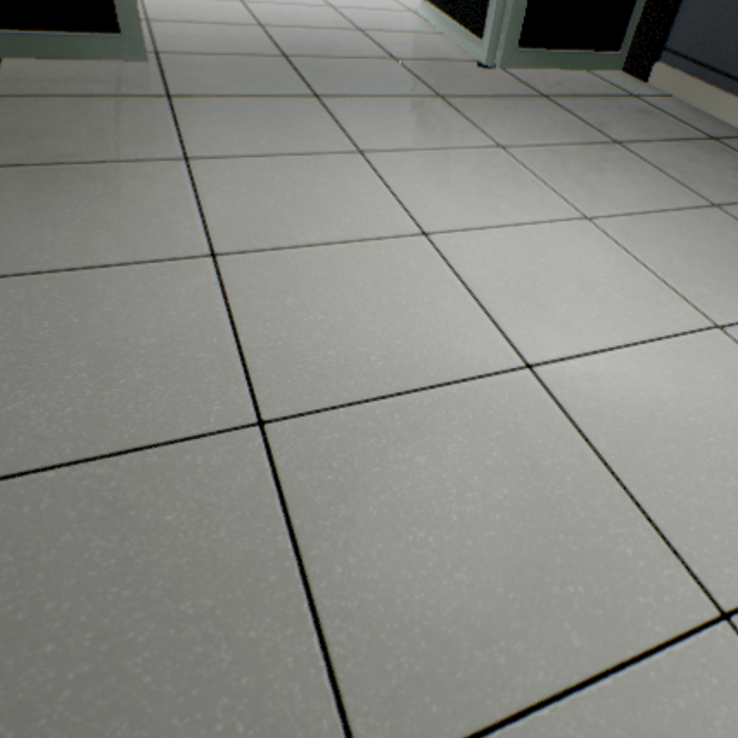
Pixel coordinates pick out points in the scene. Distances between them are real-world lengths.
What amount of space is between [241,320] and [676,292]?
3.26ft

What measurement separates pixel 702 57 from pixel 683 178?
1.05m

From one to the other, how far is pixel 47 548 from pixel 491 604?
0.56 m

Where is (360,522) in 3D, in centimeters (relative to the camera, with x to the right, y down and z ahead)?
(-1, 21, 77)

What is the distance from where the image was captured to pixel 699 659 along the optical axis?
65 centimetres

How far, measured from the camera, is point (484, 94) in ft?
7.41

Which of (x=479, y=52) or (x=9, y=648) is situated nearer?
(x=9, y=648)

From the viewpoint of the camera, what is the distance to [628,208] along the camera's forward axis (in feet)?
5.16

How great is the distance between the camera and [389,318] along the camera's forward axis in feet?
3.63

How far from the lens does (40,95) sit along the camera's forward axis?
5.93ft

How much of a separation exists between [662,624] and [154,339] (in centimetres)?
91

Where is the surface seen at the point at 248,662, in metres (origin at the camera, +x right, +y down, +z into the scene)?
(-0.13, 0.33, 0.63)

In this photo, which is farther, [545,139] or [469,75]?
[469,75]

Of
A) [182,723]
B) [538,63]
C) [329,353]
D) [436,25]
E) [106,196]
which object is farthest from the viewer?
[436,25]

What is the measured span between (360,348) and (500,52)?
2193 mm

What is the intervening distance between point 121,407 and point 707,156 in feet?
7.02

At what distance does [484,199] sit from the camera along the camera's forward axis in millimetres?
1535

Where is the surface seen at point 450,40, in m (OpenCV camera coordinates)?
(0.44, -1.73, 2.89)

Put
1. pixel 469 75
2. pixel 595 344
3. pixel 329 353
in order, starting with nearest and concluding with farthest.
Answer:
pixel 329 353
pixel 595 344
pixel 469 75

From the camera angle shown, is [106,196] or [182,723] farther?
[106,196]

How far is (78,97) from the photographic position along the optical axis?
1.83m

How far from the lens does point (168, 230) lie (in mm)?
1288

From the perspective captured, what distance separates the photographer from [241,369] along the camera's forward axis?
0.98 m
